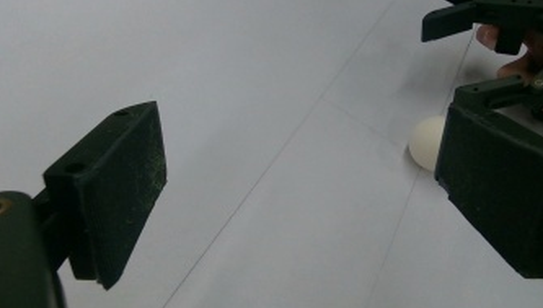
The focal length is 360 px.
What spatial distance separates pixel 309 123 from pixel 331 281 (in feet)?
0.373

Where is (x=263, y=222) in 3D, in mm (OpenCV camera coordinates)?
(-5, 41, 211)

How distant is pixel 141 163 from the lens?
0.089 m

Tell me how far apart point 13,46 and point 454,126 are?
0.890ft

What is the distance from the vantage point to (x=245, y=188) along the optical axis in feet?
0.722

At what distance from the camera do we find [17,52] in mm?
235

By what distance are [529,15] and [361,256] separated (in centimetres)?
22.0

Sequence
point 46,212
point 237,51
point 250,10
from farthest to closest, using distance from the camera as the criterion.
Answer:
1. point 250,10
2. point 237,51
3. point 46,212

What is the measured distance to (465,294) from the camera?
0.215m

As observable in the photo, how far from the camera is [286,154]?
24.2 centimetres

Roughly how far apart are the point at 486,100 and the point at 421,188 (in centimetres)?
7.4

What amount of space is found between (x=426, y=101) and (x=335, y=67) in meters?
0.086

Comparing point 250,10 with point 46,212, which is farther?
point 250,10

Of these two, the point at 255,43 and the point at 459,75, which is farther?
the point at 459,75

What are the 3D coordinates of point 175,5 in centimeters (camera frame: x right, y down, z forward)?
(-8.1, -12.5, 29.8)

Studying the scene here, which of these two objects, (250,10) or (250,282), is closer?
(250,282)

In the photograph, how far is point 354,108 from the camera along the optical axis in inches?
11.12

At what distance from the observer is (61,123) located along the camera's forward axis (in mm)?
215

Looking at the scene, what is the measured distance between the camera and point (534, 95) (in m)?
0.229

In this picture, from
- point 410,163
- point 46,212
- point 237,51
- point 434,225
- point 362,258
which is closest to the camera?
point 46,212

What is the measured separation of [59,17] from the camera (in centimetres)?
26.1

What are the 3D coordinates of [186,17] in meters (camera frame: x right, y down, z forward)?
(-0.070, -0.114, 0.294)
